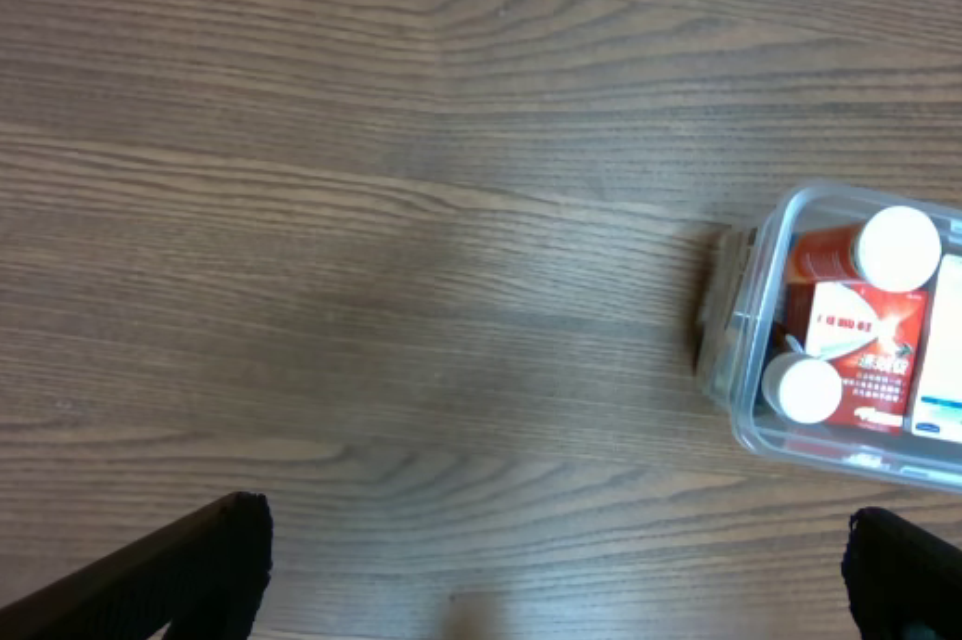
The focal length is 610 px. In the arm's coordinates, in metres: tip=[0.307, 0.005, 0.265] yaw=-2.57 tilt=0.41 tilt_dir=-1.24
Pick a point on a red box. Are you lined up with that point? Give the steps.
Red box: at (853, 321)
Where the gripper would land: (506, 345)
Error right in the image ~ 0.199 m
Error up in the image ~ 0.017 m
Image right, in the arm's axes = (cos(yaw), sin(yaw)) = (cos(-2.57), sin(-2.57)) = (-0.841, -0.541)
Image up, in the arm's axes = (-sin(yaw), cos(yaw)) = (0.541, -0.841)
Move = error right * image right + error up * image up = 0.199 * (-0.841, -0.541) + 0.017 * (0.541, -0.841) = (-0.158, -0.122) m
Target = tip + move = (0.307, 0.005) + (-0.158, -0.122) = (0.149, -0.117) m
Length of the move = sqrt((-0.158)**2 + (-0.122)**2) = 0.200 m
Lined up (within 0.02 m)? 0.200 >= 0.02, so no
